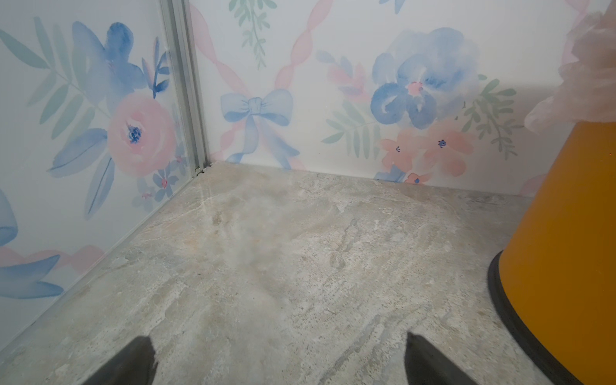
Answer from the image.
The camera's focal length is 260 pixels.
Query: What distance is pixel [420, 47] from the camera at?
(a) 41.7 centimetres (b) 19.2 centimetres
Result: (a) 41.7 centimetres
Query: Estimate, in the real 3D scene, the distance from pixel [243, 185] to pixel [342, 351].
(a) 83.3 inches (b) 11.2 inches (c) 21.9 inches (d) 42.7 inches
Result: (b) 11.2 inches
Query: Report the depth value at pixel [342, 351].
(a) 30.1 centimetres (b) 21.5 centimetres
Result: (b) 21.5 centimetres
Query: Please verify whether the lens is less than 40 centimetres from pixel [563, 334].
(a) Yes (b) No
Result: (a) Yes
